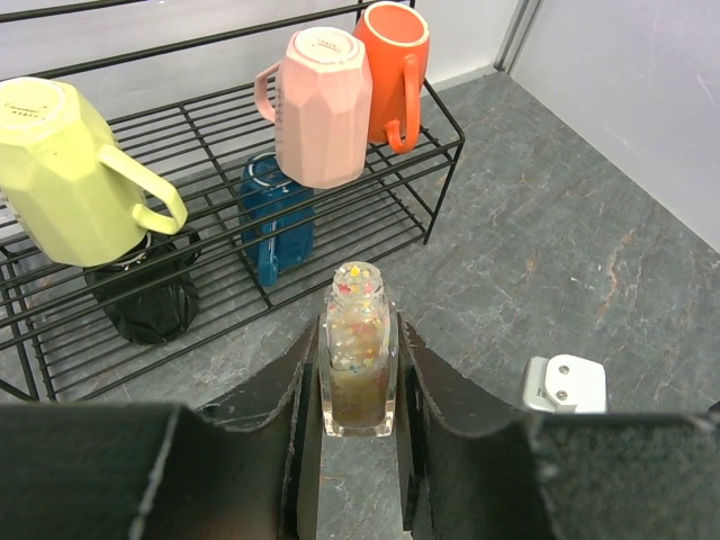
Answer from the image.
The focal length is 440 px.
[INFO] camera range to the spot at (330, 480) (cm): 40
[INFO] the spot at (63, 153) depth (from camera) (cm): 26
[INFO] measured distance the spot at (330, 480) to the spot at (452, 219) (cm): 35
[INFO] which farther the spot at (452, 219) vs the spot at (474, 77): spot at (474, 77)
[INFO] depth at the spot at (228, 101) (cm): 52
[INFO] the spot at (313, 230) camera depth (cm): 50
